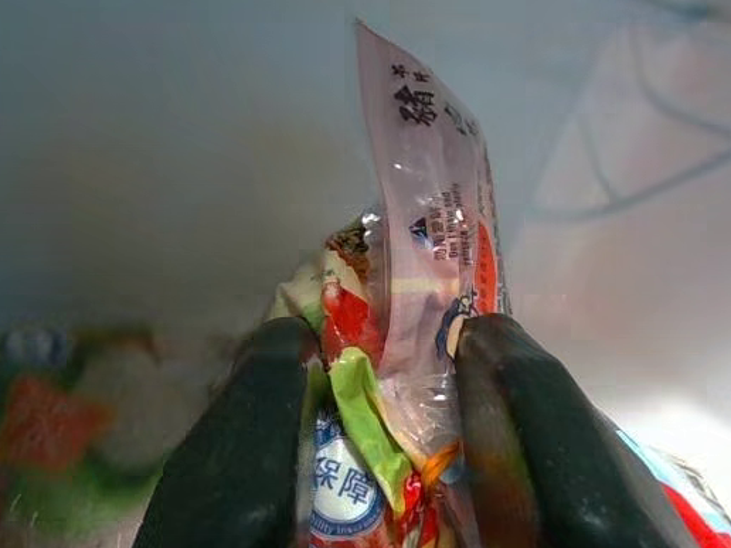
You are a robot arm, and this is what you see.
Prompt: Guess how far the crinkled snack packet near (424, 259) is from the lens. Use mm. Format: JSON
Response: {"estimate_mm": 98}

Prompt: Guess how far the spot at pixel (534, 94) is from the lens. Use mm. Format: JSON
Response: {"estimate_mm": 278}

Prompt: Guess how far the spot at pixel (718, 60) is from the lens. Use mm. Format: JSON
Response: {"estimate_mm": 302}

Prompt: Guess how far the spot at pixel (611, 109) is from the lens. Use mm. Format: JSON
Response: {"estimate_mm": 308}

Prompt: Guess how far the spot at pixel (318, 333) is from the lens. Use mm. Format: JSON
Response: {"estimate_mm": 94}

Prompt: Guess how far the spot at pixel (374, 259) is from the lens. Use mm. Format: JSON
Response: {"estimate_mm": 102}

